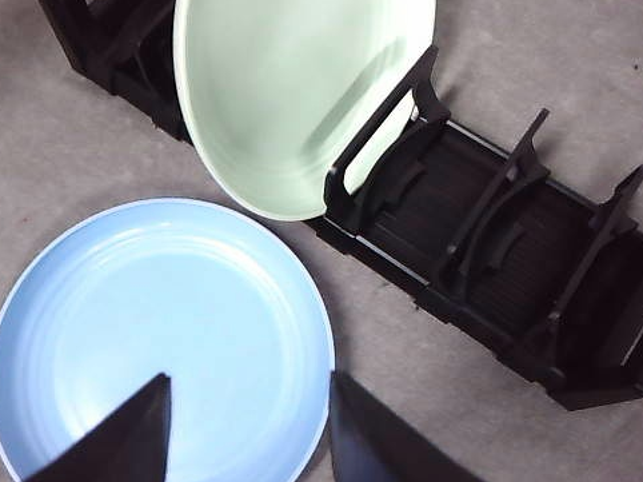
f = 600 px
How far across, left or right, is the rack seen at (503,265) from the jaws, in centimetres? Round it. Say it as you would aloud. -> sixteen centimetres right
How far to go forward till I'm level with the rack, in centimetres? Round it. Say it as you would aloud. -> twenty-four centimetres
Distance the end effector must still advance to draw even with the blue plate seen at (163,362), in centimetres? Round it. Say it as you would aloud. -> twenty-one centimetres
